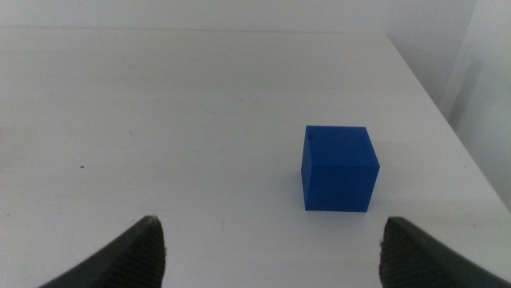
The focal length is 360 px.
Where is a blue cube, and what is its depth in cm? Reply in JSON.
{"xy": [339, 161], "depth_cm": 27.4}
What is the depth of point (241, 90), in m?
0.46
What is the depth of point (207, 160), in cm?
35.3
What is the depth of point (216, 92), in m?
0.45
